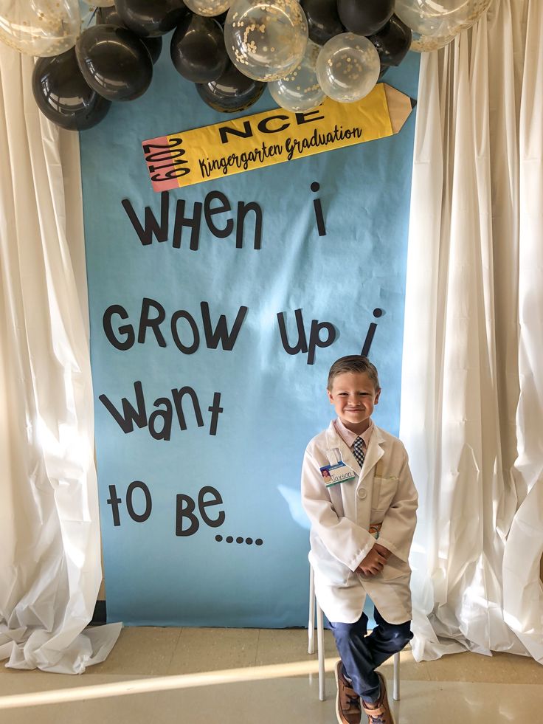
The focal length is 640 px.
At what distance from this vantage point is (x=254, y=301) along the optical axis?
242 cm

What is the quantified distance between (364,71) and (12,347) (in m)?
1.58

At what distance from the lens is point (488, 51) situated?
2213 mm

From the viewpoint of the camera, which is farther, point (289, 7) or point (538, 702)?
point (538, 702)

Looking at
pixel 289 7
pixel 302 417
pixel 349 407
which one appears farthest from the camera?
pixel 302 417

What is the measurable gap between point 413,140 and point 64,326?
1.44 m

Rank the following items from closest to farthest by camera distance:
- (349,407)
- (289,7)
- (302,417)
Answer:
(289,7)
(349,407)
(302,417)

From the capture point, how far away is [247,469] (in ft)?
8.33

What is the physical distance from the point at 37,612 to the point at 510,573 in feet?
5.98

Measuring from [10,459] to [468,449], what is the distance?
5.72ft

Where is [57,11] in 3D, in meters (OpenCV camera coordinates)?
(-0.58, -0.95, 1.72)

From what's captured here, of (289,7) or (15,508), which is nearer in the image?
(289,7)

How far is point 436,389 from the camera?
240cm

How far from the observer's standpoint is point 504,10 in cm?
218

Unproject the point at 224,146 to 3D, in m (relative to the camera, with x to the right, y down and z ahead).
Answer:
(-0.17, -0.79, 2.32)

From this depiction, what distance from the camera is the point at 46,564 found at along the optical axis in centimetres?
254

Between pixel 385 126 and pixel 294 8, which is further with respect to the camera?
pixel 385 126

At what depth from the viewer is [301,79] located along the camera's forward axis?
75.5 inches

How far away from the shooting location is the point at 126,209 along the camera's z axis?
2379mm

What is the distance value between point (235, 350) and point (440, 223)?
0.89m

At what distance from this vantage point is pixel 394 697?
2.20 meters

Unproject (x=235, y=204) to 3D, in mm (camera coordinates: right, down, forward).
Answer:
(-133, -588, 2367)

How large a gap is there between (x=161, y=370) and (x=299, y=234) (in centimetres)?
75
